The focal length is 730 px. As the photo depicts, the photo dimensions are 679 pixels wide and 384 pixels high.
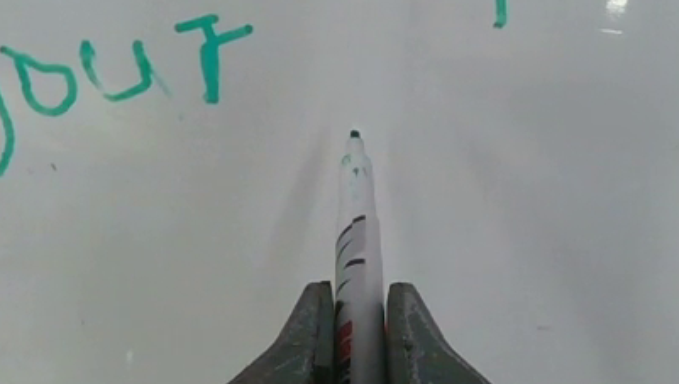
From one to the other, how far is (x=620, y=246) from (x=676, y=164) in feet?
0.114

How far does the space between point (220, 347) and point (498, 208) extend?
0.120 m

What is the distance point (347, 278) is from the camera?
0.137m

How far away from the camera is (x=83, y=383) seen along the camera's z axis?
0.978ft

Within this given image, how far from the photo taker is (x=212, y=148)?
9.70 inches

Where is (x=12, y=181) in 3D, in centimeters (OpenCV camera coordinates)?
(-11.2, -0.3, 25.8)

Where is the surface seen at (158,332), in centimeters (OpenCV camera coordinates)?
(-6.9, 5.4, 28.4)

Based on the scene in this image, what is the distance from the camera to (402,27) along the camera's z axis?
0.727 feet

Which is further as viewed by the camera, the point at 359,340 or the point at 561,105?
the point at 561,105

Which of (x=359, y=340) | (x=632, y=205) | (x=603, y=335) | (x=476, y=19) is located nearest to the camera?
(x=359, y=340)

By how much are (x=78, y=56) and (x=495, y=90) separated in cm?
13.1

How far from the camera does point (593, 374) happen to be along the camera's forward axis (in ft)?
0.913

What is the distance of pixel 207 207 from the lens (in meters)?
0.257

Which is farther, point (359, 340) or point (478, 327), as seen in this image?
point (478, 327)

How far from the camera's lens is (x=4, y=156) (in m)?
0.254

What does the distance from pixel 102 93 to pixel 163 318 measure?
9.0 cm

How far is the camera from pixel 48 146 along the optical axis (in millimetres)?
251

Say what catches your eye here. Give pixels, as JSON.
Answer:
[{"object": "marker", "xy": [354, 210]}]
